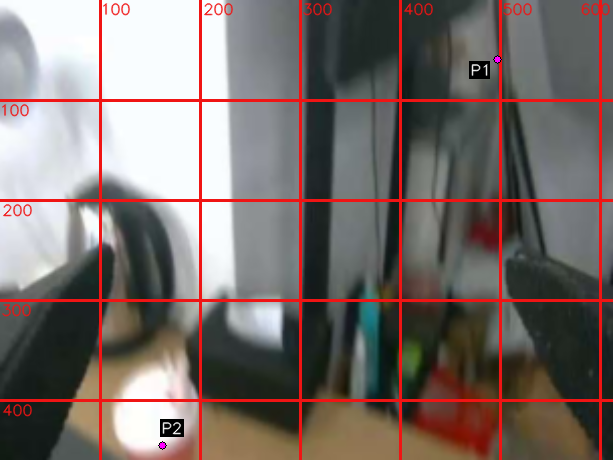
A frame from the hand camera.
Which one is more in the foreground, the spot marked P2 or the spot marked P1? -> the spot marked P2
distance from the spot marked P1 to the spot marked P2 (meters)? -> approx. 2.365 meters
